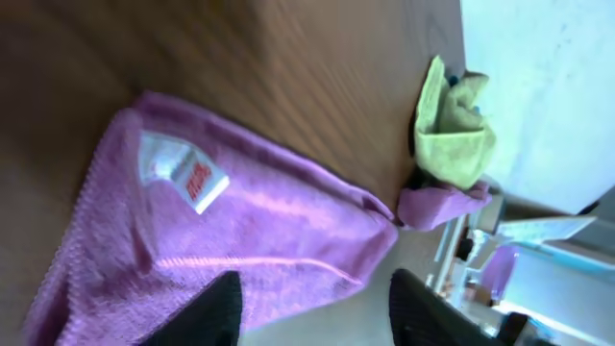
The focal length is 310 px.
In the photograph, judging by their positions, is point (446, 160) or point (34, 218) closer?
point (34, 218)

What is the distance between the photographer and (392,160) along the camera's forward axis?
15.33 inches

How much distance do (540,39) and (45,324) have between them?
0.673m

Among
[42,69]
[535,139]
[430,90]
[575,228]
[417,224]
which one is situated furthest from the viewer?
[575,228]

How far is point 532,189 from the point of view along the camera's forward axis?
1.087 meters

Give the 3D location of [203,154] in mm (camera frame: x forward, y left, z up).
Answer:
(138, 47, 9)

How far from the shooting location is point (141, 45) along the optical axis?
120mm

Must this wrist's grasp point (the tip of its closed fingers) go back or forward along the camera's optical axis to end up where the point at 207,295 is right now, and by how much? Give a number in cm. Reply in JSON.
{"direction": "back", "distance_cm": 2.0}

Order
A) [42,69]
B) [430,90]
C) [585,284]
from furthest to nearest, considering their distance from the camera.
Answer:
[585,284] > [430,90] > [42,69]

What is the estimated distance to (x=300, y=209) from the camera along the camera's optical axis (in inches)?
8.51

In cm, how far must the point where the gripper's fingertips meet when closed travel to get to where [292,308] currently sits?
18.9

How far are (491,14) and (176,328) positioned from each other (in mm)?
593

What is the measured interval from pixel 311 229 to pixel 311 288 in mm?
71

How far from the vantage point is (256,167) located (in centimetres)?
17.5

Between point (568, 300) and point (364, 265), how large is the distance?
96.83 inches

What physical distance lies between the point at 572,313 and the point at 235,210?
2.679m

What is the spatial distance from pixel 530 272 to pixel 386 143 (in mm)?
2394

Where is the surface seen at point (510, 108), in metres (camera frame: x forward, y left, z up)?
(0.702, -0.456, 0.149)

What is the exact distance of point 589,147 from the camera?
745 mm

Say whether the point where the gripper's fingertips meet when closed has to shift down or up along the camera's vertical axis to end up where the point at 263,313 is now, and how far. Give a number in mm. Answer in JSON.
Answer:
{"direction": "down", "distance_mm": 71}

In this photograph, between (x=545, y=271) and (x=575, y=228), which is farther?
(x=545, y=271)

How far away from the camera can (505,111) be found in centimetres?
71.9

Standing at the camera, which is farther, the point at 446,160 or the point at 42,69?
the point at 446,160

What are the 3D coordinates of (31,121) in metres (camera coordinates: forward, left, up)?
(0.099, 0.090, 0.017)

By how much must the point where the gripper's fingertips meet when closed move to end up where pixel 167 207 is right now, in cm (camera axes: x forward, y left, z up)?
(4.5, 6.3, 1.9)

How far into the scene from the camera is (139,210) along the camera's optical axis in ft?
0.430

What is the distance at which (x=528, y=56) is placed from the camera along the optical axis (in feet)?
1.788
